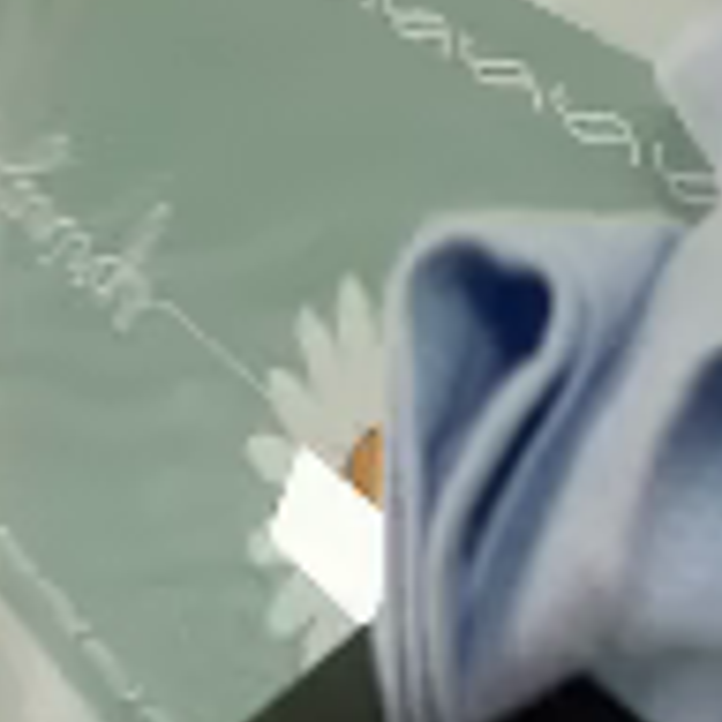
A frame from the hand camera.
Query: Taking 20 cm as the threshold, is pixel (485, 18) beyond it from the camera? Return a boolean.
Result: True
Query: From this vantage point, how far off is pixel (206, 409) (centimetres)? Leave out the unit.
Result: 53.2
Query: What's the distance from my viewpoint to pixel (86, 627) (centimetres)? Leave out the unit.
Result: 59.1
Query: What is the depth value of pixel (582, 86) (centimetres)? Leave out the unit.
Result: 40.6
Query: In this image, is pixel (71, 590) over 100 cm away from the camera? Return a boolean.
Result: False
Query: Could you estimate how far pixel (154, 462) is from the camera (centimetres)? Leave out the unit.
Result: 55.5
